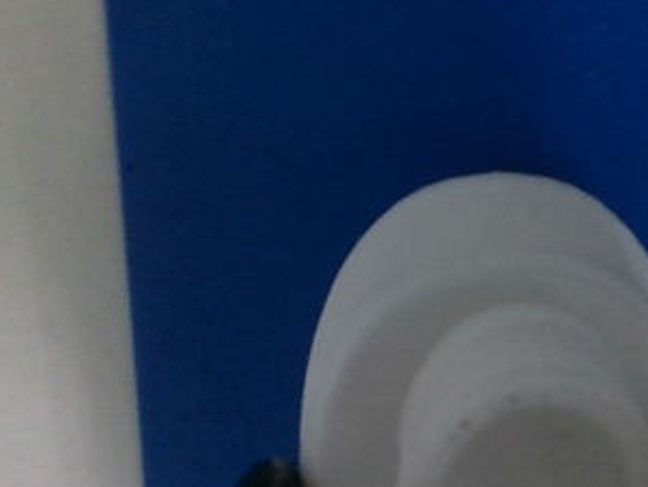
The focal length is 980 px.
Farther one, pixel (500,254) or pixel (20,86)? Pixel (20,86) is further away.
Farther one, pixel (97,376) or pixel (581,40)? Pixel (97,376) is further away.
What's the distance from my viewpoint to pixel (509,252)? Pixel (509,252) sits about 11.8 cm away.
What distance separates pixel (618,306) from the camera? About 11.9 cm.
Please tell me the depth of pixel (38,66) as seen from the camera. 13.7 cm from the camera.
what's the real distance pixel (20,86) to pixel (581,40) ~7.4 cm
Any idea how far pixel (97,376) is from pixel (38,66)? 4.5 cm or so.
